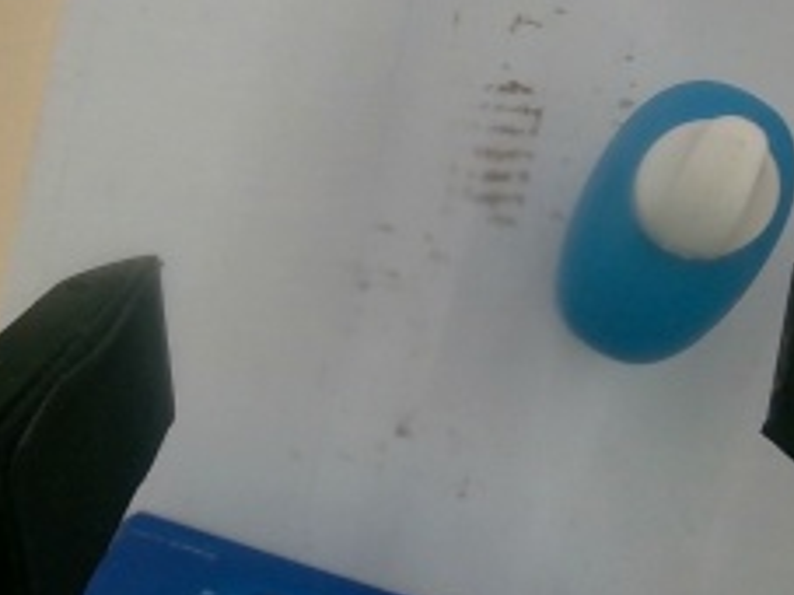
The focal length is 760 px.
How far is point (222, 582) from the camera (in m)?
0.350
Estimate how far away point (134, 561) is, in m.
0.350
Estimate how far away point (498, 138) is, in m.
0.381
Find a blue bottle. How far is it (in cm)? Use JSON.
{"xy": [676, 222], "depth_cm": 18.3}
